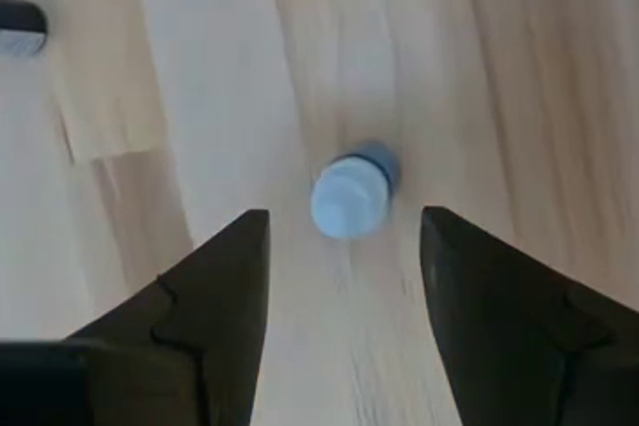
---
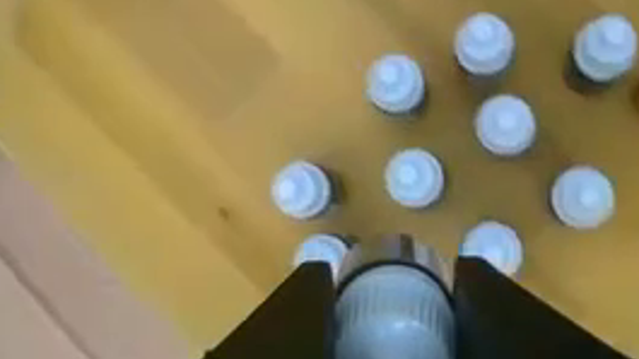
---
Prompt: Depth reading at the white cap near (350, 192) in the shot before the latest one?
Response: ~13.4 cm.

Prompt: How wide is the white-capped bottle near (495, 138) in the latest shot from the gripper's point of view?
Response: ~1.8 cm.

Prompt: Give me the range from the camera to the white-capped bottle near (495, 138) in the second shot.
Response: ~23.2 cm.

